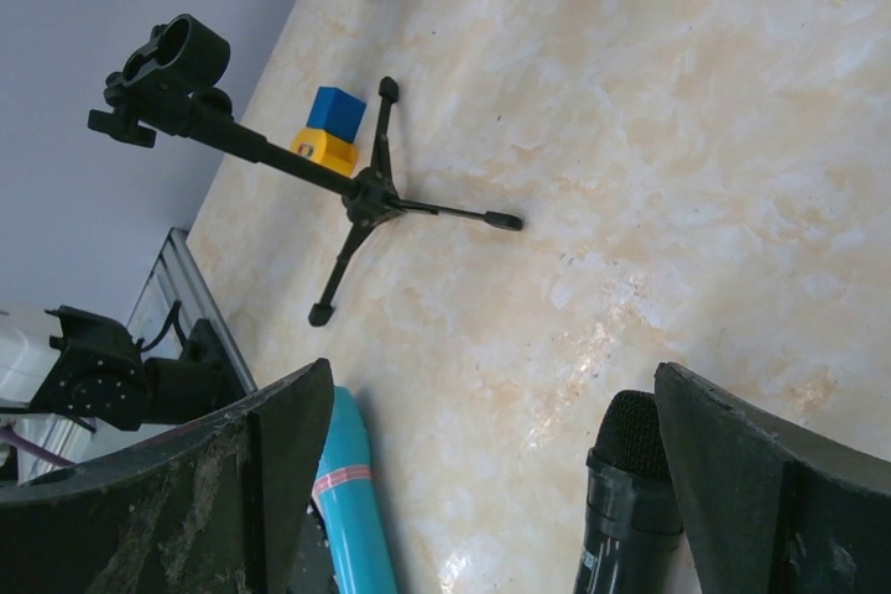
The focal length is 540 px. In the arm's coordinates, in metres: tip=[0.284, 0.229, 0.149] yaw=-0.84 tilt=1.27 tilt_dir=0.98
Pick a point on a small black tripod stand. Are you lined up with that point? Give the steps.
Small black tripod stand: pixel (162, 93)
Where the gripper would land if lowered vertically: (640, 408)
Gap right in the image ≈ -0.173 m
Gap up in the image ≈ 0.151 m
Image right, in the arm's axes = (cos(yaw), sin(yaw)) = (cos(-0.84), sin(-0.84)) = (0.667, -0.745)
Image up, in the arm's axes = (-sin(yaw), cos(yaw)) = (0.745, 0.667)
Move = gap right × image right + gap up × image up = -0.173 × (0.667, -0.745) + 0.151 × (0.745, 0.667) = (-0.003, 0.230) m
Goal = tip + move = (0.284, 0.229) + (-0.003, 0.230) = (0.281, 0.459) m
Distance to move = √((-0.003)² + 0.230²) = 0.230 m
Lined up (within 0.02 m)? 0.230 ≥ 0.02, so no
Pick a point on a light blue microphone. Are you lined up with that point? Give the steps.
Light blue microphone: pixel (344, 498)
Where the gripper would land if lowered vertically: (640, 408)
Gap right in the image ≈ -0.210 m
Gap up in the image ≈ -0.040 m
Image right, in the arm's axes = (cos(yaw), sin(yaw)) = (cos(-0.84), sin(-0.84)) = (0.667, -0.745)
Image up, in the arm's axes = (-sin(yaw), cos(yaw)) = (0.745, 0.667)
Move = gap right × image right + gap up × image up = -0.210 × (0.667, -0.745) + (-0.040) × (0.745, 0.667) = (-0.170, 0.130) m
Goal = tip + move = (0.284, 0.229) + (-0.170, 0.130) = (0.114, 0.359) m
Distance to move = √((-0.170)² + 0.130²) = 0.214 m
Lined up (within 0.02 m)? 0.214 ≥ 0.02, so no
